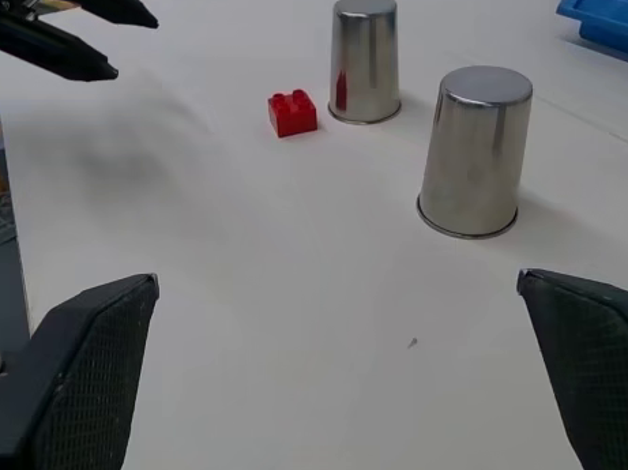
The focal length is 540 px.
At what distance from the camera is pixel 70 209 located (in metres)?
0.347

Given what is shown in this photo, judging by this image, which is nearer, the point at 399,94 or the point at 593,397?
the point at 593,397

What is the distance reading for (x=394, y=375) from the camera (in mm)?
243

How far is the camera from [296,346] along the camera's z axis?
25.7cm

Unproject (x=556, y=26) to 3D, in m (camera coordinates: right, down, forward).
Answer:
(0.244, -0.211, 0.554)

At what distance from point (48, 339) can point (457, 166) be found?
253 millimetres

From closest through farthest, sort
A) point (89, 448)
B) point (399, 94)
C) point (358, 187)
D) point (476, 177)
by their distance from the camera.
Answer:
point (89, 448) < point (476, 177) < point (358, 187) < point (399, 94)

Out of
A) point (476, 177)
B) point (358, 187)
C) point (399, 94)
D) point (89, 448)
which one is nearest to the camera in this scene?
point (89, 448)

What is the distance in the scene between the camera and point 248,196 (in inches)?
13.88

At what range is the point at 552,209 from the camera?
0.331 m

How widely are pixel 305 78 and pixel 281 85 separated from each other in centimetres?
2.4

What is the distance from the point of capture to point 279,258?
1.005ft

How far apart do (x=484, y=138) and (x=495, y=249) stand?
66 millimetres

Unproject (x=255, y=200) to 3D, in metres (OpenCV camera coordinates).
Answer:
(-0.038, -0.022, 0.348)

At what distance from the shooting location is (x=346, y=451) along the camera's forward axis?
0.705ft

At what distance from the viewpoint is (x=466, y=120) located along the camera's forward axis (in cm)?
27.4

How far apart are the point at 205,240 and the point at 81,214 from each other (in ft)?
0.299

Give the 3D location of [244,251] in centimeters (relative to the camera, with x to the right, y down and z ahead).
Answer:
(-4.1, 1.0, 31.2)

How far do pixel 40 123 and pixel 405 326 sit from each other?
349 millimetres

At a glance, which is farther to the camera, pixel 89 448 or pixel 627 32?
pixel 627 32

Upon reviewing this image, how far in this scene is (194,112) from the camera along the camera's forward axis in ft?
1.451

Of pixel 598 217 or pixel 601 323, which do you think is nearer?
pixel 601 323

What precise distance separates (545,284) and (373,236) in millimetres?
221
